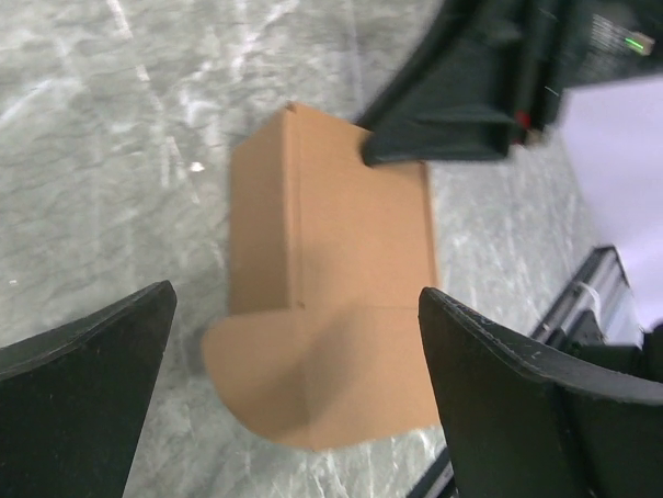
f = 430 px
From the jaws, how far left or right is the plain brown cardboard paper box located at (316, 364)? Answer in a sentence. Laterally, the plain brown cardboard paper box lies away from the gripper tips by 0.8 cm to the right.
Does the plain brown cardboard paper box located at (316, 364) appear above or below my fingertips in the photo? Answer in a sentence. The plain brown cardboard paper box located at (316, 364) appears below the fingertips in the photo.
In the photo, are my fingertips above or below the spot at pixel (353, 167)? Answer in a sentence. In the photo, the fingertips are below the spot at pixel (353, 167).
